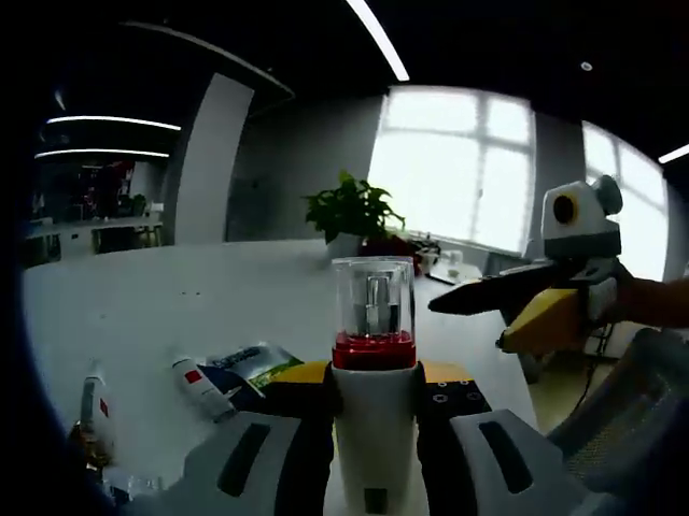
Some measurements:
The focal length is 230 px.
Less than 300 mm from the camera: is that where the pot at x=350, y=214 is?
nope
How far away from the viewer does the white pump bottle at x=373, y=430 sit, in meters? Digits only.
0.084
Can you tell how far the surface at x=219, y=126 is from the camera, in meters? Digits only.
1.807
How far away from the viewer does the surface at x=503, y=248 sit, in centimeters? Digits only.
193.5
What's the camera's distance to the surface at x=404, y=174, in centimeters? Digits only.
217.3
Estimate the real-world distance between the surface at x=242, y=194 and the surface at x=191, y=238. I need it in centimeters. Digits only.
112.3
